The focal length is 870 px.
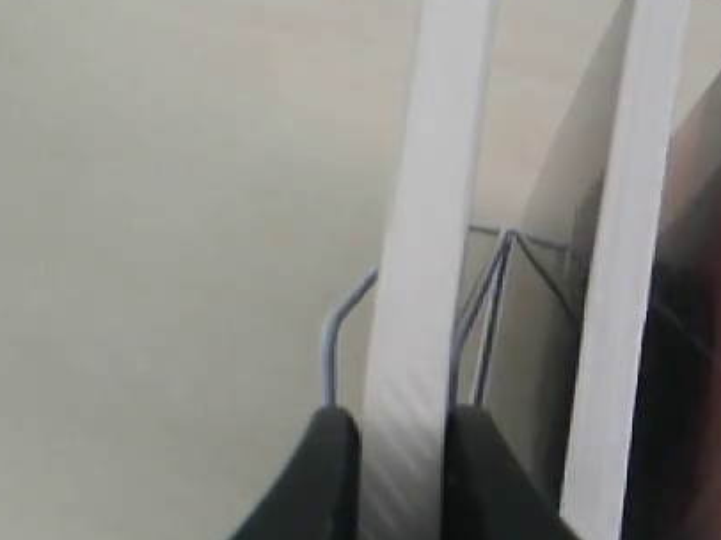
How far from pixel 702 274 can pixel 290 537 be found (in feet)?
0.488

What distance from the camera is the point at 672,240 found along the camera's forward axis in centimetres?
24.4

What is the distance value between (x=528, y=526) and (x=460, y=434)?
22mm

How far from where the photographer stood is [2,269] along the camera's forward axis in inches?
16.42

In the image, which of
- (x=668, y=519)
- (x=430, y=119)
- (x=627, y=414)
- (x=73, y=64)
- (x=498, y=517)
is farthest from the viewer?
(x=73, y=64)

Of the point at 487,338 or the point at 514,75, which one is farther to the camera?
the point at 514,75

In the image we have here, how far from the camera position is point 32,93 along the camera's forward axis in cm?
44.4

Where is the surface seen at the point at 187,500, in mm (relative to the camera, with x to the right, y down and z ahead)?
(-72, 96, 375)

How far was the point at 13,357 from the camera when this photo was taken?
403mm

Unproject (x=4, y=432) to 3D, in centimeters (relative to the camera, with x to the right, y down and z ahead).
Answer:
(-15.4, 7.0, 39.3)

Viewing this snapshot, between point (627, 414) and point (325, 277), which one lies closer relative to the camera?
point (627, 414)

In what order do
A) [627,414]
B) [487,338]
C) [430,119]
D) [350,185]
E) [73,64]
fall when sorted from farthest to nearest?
[73,64] → [350,185] → [487,338] → [627,414] → [430,119]

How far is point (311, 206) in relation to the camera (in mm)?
408

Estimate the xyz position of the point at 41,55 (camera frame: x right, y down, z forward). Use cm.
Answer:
(-16.1, -10.8, 45.0)

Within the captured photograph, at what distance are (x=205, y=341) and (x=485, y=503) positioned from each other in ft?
1.030

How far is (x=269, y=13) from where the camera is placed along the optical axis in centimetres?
44.2

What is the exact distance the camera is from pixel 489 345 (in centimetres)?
37.0

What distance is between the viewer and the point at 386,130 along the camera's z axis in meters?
0.415

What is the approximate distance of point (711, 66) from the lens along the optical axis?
39.9 cm

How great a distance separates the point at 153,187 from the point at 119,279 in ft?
0.153

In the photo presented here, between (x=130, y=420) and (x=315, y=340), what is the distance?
8.6 centimetres

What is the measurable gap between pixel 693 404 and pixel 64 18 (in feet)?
1.255
